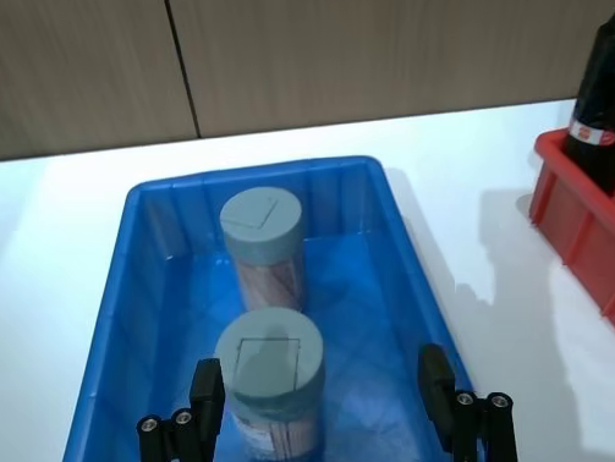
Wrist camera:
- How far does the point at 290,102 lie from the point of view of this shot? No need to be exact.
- 49 centimeters.
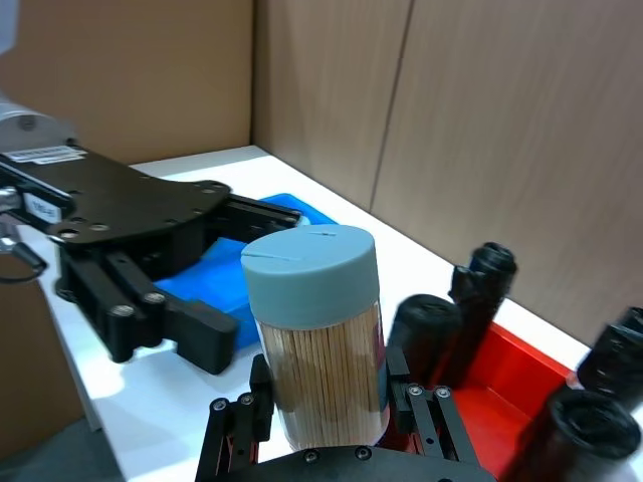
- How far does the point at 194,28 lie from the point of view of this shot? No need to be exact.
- 73 centimeters.
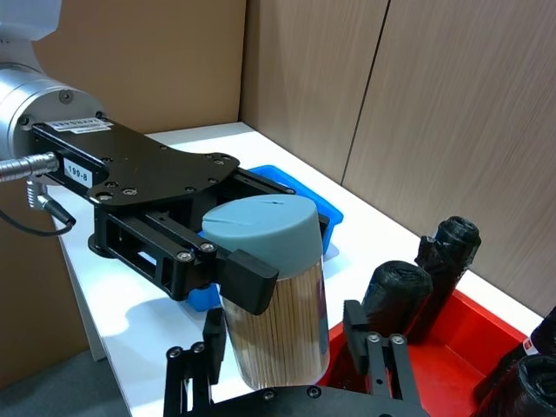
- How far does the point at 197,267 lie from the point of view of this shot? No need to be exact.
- 12 centimeters.
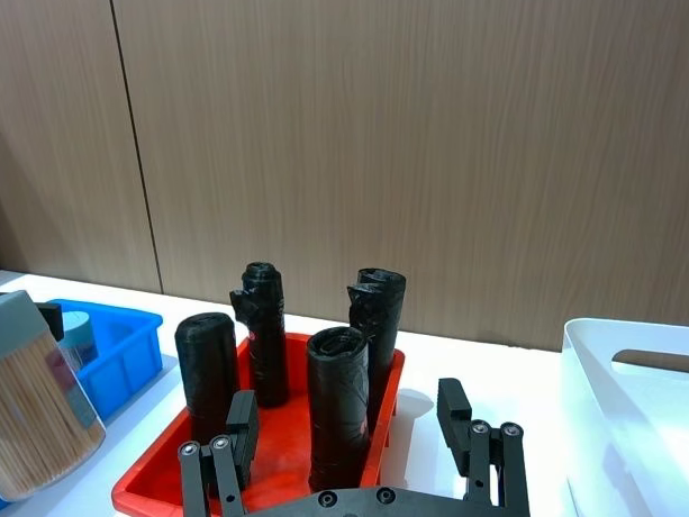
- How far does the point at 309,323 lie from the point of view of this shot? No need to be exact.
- 67 centimeters.
